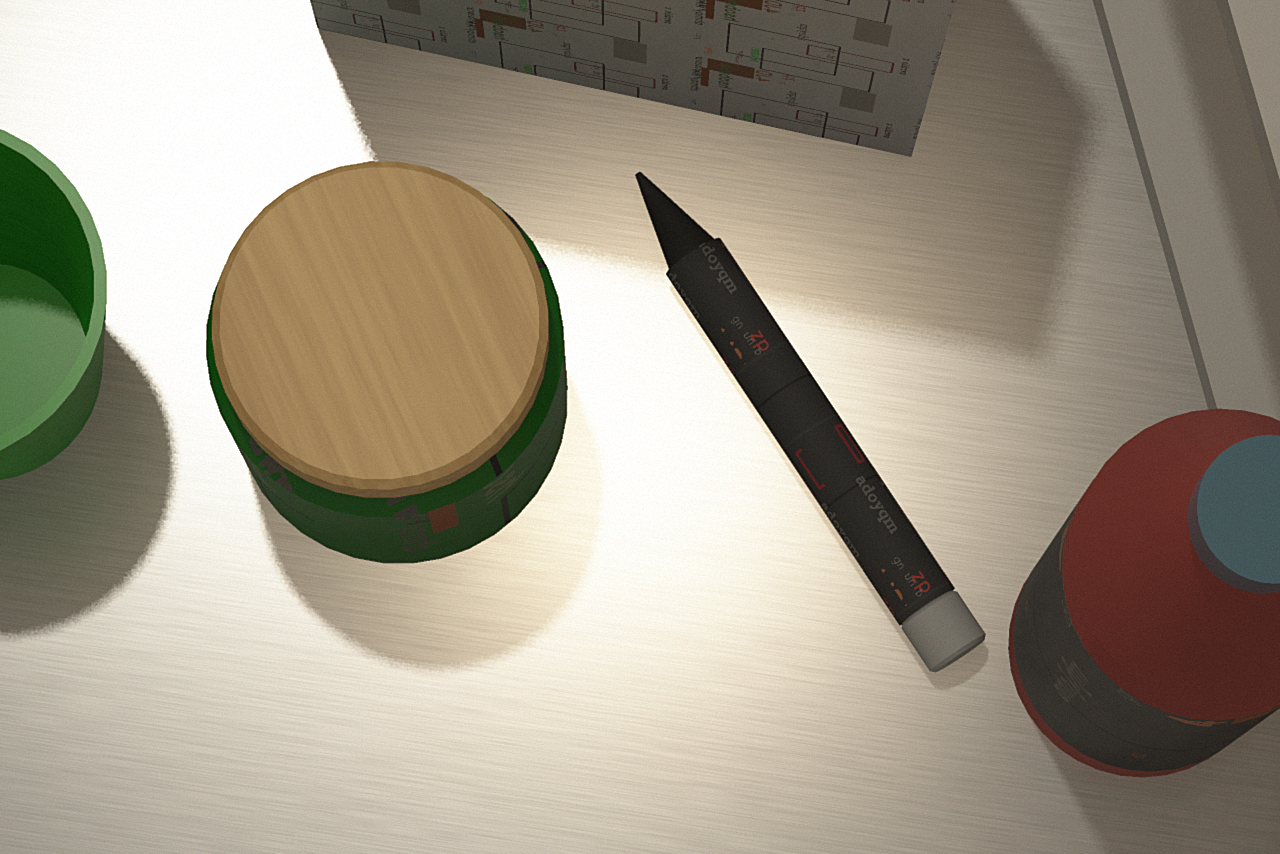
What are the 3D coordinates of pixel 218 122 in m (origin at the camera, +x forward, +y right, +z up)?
(1.000, -0.108, 0.078)

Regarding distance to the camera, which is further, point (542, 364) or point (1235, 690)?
point (542, 364)

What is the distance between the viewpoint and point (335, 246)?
896 millimetres

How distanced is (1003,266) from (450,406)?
0.575 feet

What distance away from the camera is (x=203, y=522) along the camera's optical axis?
38.59 inches

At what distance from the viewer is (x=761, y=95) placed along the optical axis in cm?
97.4

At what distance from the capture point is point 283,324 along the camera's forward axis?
89.2 cm

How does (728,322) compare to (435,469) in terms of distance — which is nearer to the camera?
(435,469)

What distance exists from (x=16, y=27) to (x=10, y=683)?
17.0cm

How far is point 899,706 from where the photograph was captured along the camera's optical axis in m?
0.972

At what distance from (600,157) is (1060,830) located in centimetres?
20.7

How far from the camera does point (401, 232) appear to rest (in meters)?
0.897

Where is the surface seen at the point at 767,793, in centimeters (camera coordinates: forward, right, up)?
(96.8, 3.2, -9.1)

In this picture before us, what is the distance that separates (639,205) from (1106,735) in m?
0.188

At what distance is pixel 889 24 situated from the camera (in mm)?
894

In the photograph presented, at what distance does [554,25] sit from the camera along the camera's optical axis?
0.954 meters
